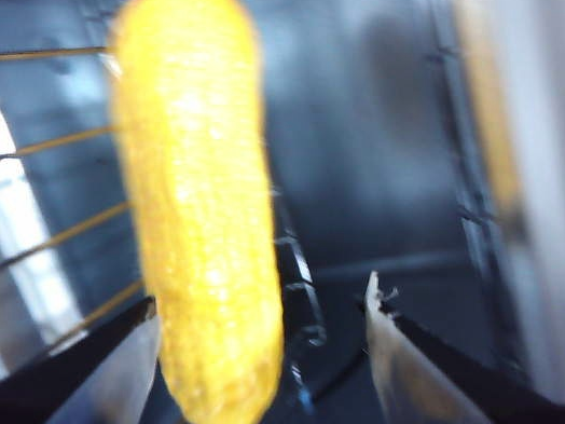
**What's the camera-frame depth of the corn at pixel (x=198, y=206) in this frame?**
0.12 m

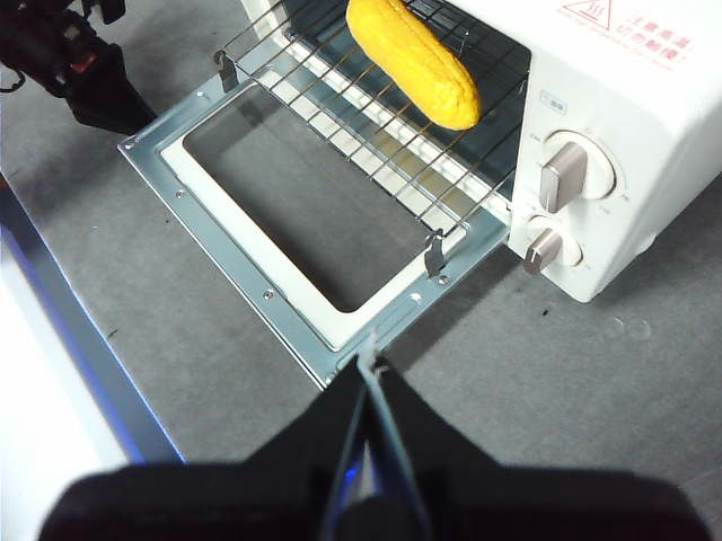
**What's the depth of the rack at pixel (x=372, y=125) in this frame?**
0.41 m

